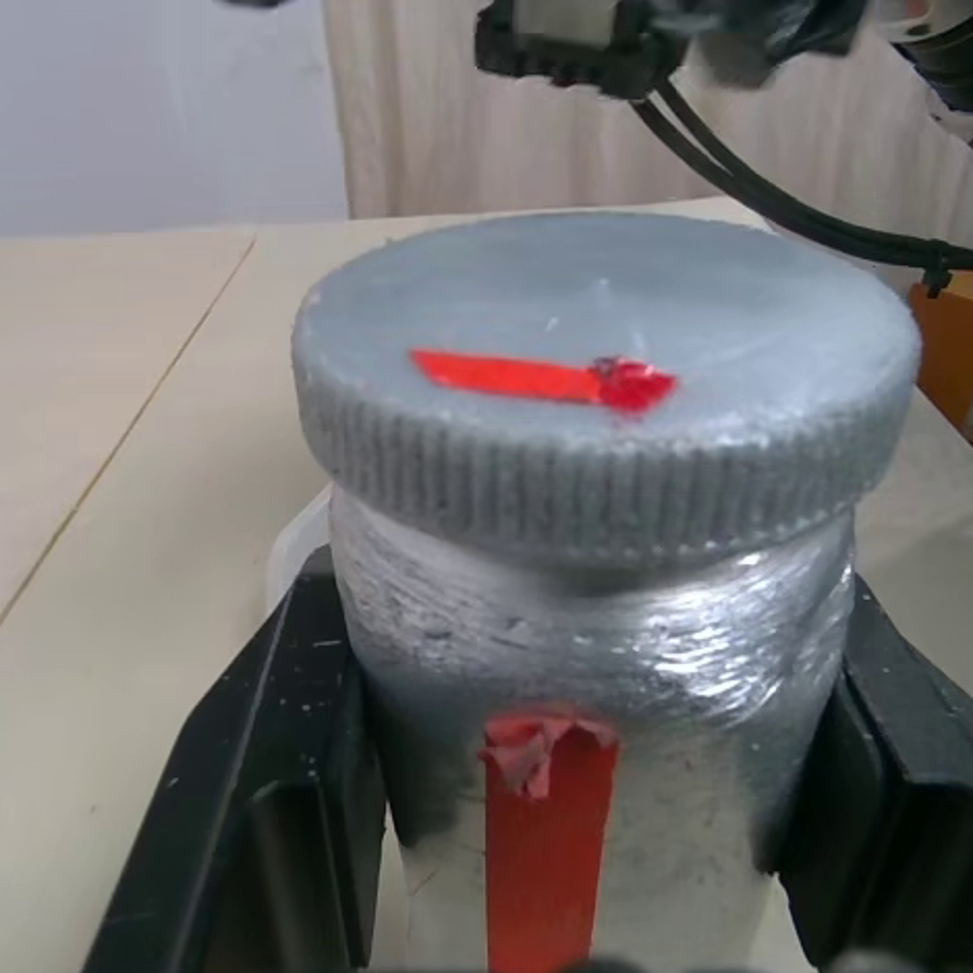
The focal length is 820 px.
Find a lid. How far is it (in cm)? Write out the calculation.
Position in the image: (789, 351)
Edges: (297, 388), (909, 388)
Apparent size = 909 - 297 = 612 px
Real size: about 4.3 cm
Depth = focal length * real size / apparent size = 820 * 4.3 / 612 = 5.8 cm
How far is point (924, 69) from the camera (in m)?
0.229
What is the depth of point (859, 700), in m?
0.064
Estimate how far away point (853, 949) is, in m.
0.066
